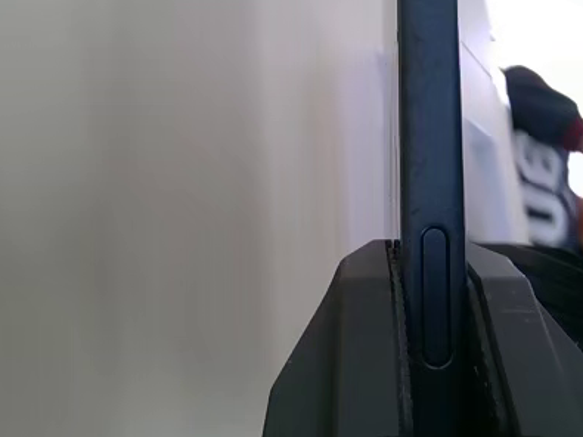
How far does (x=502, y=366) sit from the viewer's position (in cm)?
6.1

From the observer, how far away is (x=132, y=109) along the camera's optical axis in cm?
15.3

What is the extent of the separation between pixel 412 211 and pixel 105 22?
108 mm

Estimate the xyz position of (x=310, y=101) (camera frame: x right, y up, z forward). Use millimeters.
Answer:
(8, 48, 240)

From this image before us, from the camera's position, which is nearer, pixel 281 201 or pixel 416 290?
pixel 416 290

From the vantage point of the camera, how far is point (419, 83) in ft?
0.268

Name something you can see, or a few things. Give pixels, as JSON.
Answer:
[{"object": "dark shirt", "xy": [548, 155]}]

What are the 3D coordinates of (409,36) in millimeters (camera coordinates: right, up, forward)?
(17, 27, 84)

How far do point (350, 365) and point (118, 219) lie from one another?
9.4 centimetres

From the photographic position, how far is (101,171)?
0.141 metres

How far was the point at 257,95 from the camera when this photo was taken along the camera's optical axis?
8.17 inches

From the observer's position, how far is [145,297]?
0.147 meters

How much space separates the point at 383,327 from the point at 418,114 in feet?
0.102

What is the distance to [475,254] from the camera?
8.3 centimetres

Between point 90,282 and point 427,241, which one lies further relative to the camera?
point 90,282

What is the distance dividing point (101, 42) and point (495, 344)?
0.124 meters

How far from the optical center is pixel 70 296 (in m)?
0.130

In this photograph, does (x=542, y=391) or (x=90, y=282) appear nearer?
(x=542, y=391)
